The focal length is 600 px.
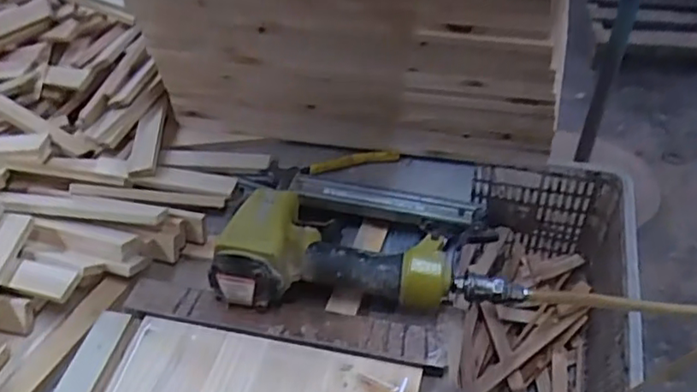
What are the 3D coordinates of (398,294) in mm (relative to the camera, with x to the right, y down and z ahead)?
(42, 82, 502)

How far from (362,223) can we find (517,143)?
7.11 inches

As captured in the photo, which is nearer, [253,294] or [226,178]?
[253,294]

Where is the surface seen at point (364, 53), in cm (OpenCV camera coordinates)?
(1.6, -13.8, 58.5)

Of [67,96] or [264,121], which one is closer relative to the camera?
[264,121]

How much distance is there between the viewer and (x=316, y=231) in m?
0.538

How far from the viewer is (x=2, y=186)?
0.597 meters

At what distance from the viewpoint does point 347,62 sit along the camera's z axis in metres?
0.595

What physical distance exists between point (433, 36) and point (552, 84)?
121 millimetres

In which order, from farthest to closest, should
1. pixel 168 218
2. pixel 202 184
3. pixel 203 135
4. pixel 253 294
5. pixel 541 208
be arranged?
pixel 541 208, pixel 203 135, pixel 202 184, pixel 168 218, pixel 253 294

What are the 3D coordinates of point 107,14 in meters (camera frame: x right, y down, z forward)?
(-0.322, -0.241, 0.804)

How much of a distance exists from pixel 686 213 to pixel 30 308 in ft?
4.869

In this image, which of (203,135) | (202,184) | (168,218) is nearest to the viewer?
(168,218)

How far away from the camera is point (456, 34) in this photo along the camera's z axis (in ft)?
1.801

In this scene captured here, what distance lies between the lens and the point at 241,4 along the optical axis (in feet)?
1.986

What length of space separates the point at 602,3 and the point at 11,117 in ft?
6.558

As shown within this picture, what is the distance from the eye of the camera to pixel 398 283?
19.64 inches

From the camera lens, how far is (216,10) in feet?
2.015

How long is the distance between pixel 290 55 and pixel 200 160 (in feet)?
0.525

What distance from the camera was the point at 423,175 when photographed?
63.9 centimetres

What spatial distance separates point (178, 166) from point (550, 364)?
842 millimetres

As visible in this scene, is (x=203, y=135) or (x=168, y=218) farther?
(x=203, y=135)

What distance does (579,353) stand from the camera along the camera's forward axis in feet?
3.920
